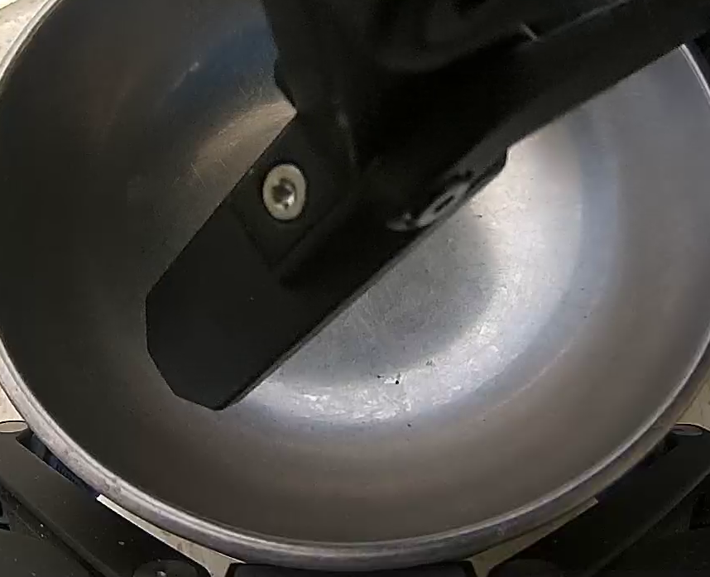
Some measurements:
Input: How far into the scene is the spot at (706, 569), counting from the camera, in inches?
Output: 2.2 inches
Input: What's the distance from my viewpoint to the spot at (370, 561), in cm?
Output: 6.6 centimeters
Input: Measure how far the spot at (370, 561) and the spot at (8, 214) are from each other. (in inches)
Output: 3.1 inches
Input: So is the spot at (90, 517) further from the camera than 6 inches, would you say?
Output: No
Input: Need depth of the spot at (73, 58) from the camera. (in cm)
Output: 10.0 centimeters
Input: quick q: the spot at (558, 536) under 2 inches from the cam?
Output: No
